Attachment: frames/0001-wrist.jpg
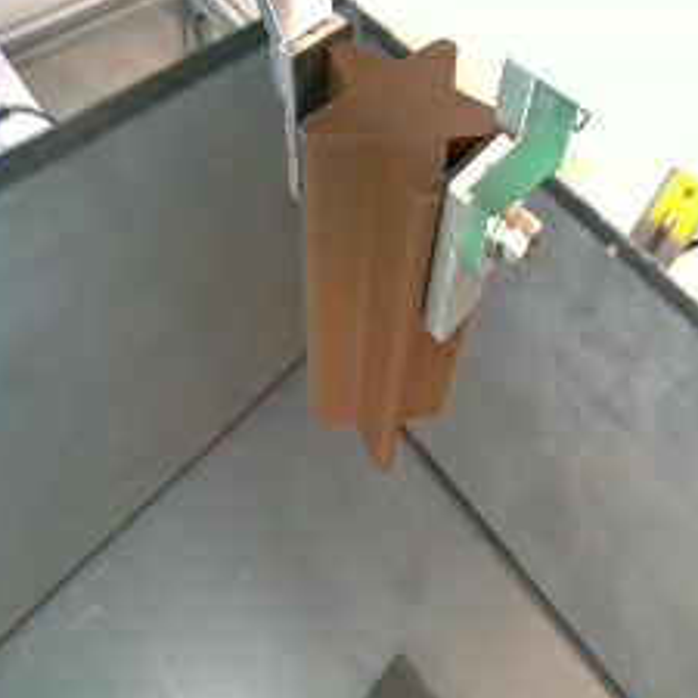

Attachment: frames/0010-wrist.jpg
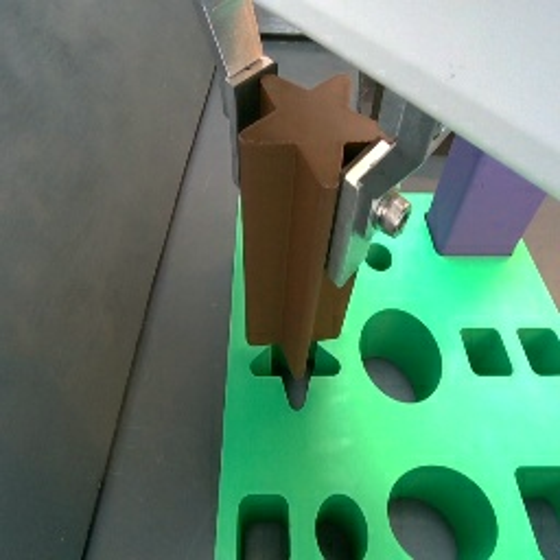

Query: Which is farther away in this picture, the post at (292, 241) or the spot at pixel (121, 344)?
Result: The spot at pixel (121, 344) is deeper.
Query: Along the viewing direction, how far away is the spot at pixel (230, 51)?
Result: Estimated at 13 centimeters.
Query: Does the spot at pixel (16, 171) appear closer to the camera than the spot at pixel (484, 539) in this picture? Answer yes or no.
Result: No
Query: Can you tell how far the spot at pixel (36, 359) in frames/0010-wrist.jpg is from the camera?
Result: 22 centimeters from the camera.
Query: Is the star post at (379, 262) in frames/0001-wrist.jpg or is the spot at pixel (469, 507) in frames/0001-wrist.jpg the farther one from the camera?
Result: The spot at pixel (469, 507) in frames/0001-wrist.jpg is deeper.
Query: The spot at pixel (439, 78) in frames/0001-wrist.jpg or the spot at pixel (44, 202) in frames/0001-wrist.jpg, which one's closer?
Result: The spot at pixel (439, 78) in frames/0001-wrist.jpg is nearer the lens.
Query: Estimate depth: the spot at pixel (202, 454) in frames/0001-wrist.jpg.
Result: The camera is 44 centimeters from the spot at pixel (202, 454) in frames/0001-wrist.jpg.
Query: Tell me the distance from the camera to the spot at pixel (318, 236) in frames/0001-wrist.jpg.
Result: I'd say 13 centimeters.
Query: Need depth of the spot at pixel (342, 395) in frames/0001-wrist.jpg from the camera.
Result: Looks like 18 centimeters.
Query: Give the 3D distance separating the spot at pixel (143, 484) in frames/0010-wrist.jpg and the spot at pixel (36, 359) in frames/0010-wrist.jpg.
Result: Around 9 centimeters.
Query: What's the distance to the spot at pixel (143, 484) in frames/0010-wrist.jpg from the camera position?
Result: That's 23 centimeters.
